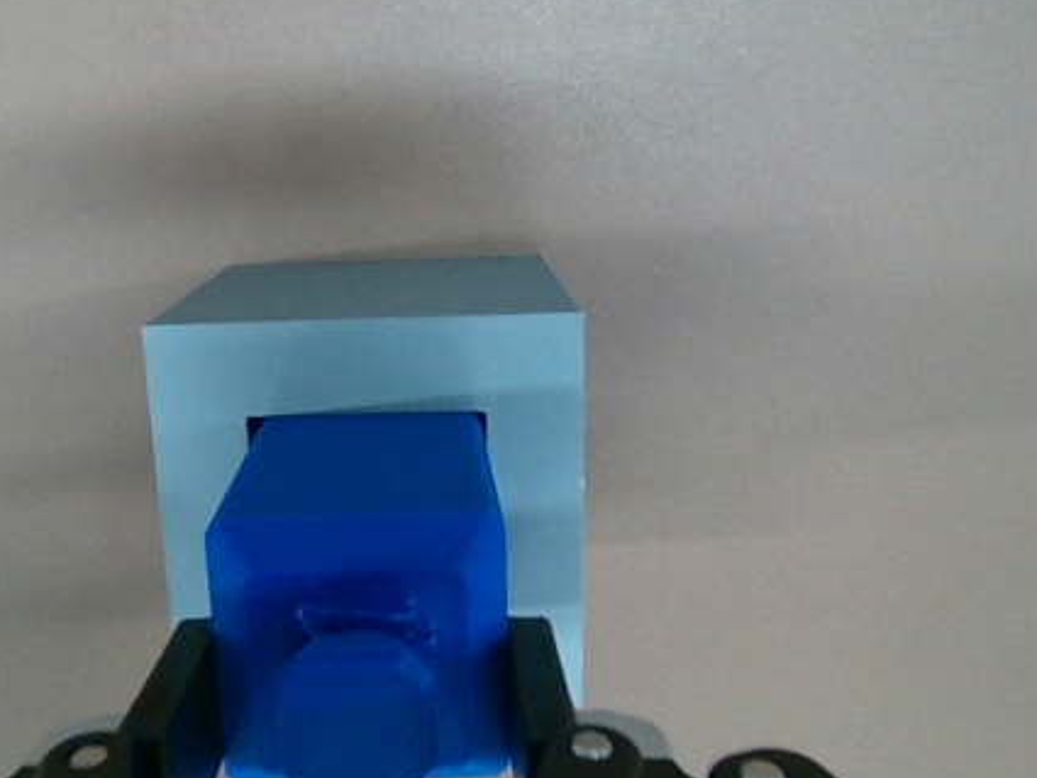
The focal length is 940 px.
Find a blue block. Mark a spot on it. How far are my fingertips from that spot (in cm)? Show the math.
Where the fingertips would meet: at (371, 641), depth ≈ 15.5 cm
Blue block: at (357, 535), depth ≈ 14.0 cm
Ahead = object depth − fingertip depth = 14.0 − 15.5 = -1.5 cm
Right of the fingertips ≈ -0.1 cm
Down from the fingertips ≈ -2.1 cm
Total distance = √(ahead² + right² + down²) = √((-1.5)² + (-0.1)² + (-2.1)²) = 2.6 cm
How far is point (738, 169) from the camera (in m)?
0.262
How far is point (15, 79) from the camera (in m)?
0.259
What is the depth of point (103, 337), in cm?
27.5
